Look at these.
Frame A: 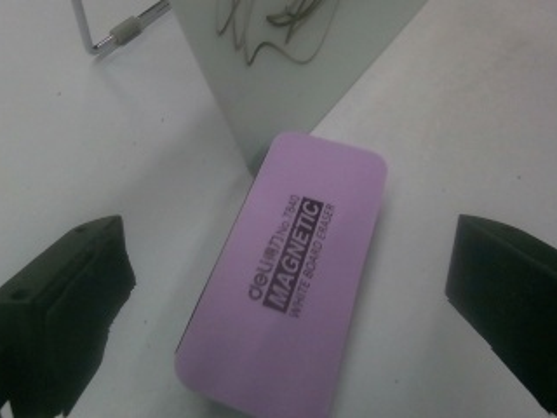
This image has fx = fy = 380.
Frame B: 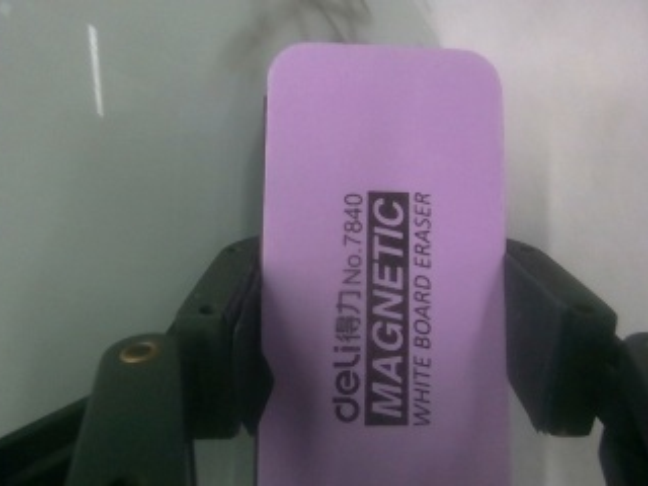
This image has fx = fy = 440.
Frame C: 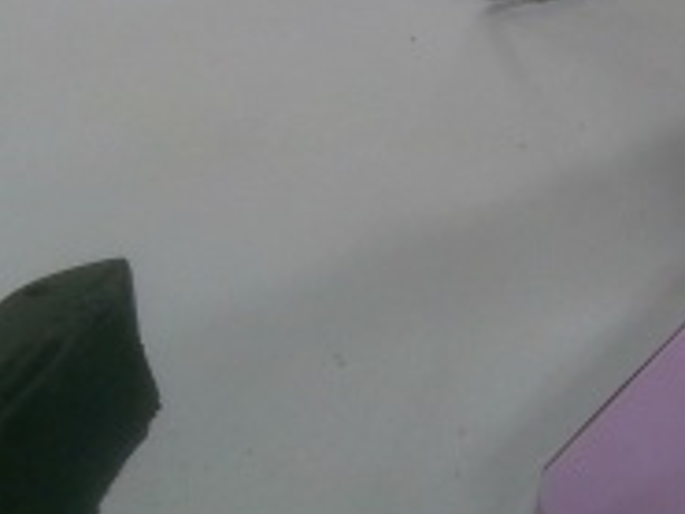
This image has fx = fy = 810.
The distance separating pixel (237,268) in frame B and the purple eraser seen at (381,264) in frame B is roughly 0.026 meters.
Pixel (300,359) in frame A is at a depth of 0.122 meters.
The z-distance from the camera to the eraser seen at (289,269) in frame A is 0.136 meters.
